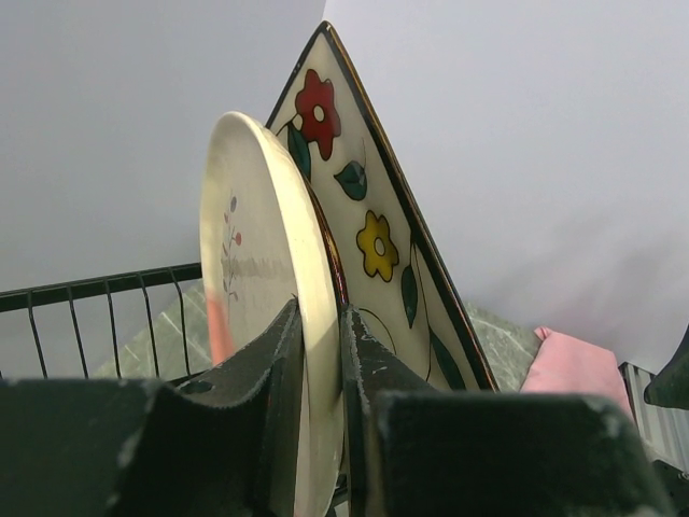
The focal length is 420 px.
What is the depth separation between the surface at (247,380) and the surface at (446,214), the farther of the two?
1) 31.0 centimeters 2) 7.0 centimeters 3) 65.5 centimeters 4) 14.7 centimeters
Answer: 3) 65.5 centimeters
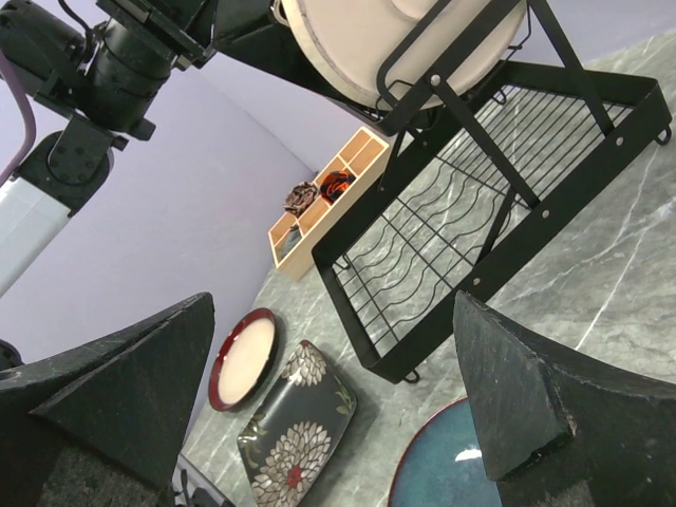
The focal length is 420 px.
What is the depth separation between the surface at (659,207) and the surface at (313,284), the farther of the two?
1) 20.7 centimeters 2) 133.2 centimeters 3) 38.5 centimeters 4) 71.6 centimeters
Answer: 3) 38.5 centimeters
